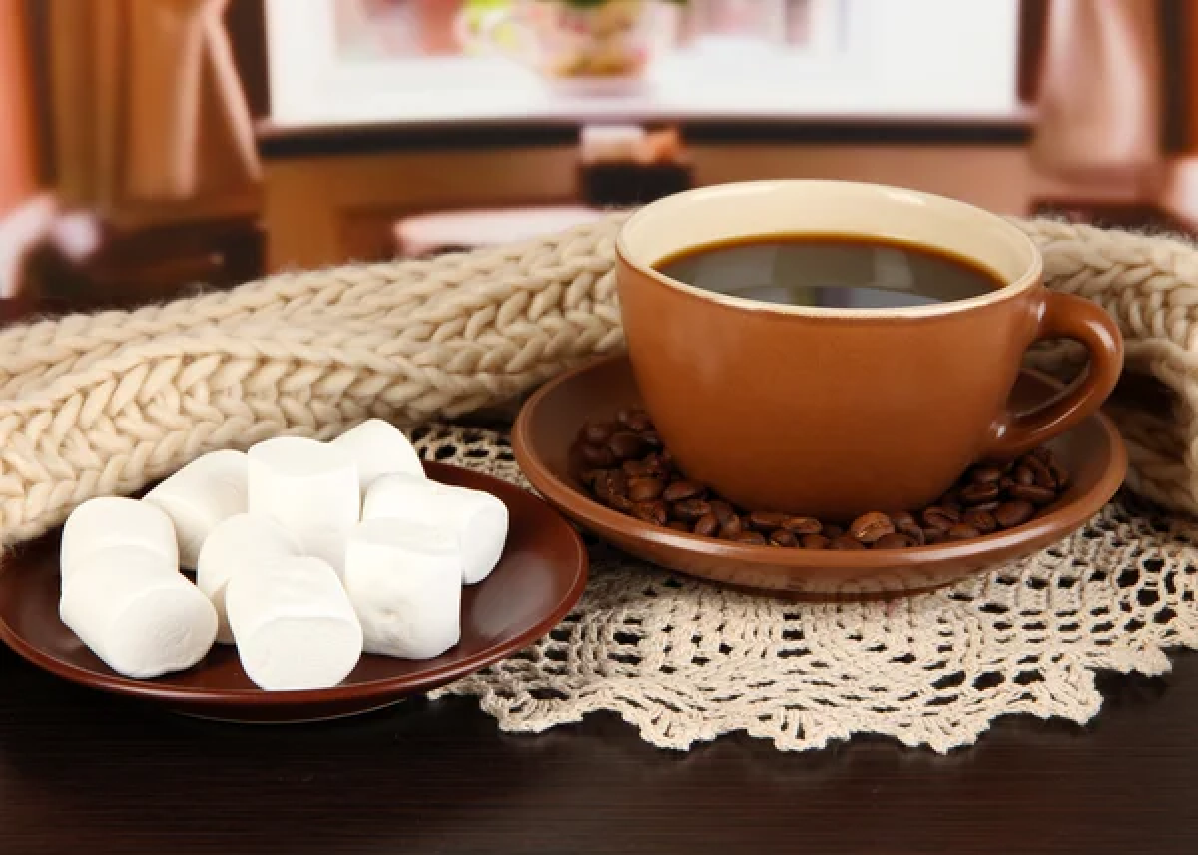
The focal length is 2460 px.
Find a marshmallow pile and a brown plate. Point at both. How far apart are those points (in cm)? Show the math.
Marshmallow pile: pixel (280, 560), depth ~ 55.4 cm
Brown plate: pixel (795, 566), depth ~ 57.6 cm
Offset across the image ~ 11.8 cm
Depth offset = 57.6 - 55.4 = 2.2 cm
Distance = sqrt(offset across the image**2 + depth offset**2) = sqrt(11.8**2 + 2.2**2) = 12.0 cm
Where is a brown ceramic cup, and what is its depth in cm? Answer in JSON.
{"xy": [843, 360], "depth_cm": 58.6}
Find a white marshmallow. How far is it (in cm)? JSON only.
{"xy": [138, 612], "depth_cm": 53.7}
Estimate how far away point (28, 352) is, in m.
0.660
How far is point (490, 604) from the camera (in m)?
0.579
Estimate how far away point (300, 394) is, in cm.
66.0
